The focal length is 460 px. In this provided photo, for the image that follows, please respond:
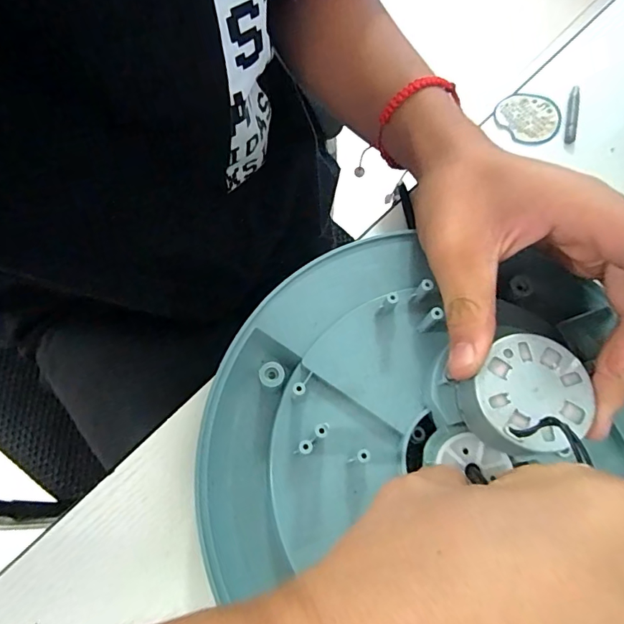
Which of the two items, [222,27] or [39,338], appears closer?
[222,27]

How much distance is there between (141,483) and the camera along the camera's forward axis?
0.23 m

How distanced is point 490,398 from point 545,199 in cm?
8.6

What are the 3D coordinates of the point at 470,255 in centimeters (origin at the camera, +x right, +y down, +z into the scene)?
(7.2, -2.6, 21.5)

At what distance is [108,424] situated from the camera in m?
0.38

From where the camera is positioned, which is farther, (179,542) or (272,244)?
(272,244)

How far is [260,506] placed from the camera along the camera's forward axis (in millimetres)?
224

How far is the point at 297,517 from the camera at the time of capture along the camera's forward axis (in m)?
0.21

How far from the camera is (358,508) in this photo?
214 mm

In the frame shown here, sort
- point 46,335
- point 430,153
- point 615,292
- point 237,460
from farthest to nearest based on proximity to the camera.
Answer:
point 46,335 → point 430,153 → point 237,460 → point 615,292

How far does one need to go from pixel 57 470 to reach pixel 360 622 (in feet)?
1.68

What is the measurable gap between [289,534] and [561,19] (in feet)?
7.09

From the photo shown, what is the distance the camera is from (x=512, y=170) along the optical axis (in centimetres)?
21.8

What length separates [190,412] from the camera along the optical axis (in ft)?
0.80

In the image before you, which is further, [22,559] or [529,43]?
[529,43]

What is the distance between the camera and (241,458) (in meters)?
0.23

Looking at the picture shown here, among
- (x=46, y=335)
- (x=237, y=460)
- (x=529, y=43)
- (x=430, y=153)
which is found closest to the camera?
(x=237, y=460)

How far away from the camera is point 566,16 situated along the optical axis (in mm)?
1719

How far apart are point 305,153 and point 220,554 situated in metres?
0.32

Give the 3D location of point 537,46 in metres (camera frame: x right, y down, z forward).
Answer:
(0.865, -1.020, 1.831)

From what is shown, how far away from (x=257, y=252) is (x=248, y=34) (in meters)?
0.17

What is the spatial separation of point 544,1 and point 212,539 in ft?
7.46

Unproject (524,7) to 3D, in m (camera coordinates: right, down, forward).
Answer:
(0.854, -1.227, 1.911)
